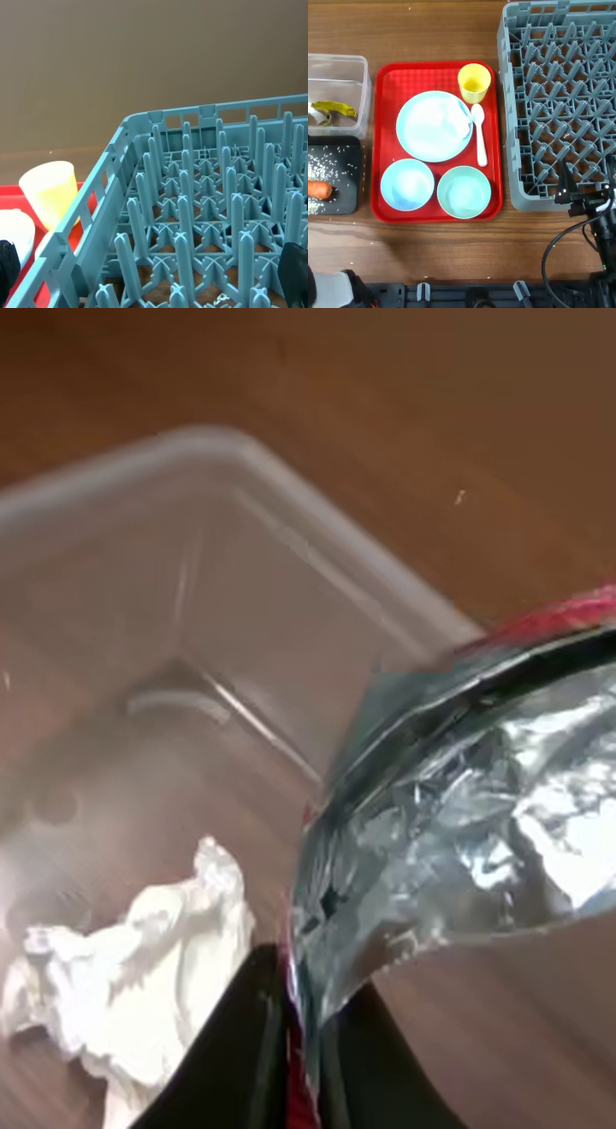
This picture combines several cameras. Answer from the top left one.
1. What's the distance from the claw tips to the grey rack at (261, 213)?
About 292mm
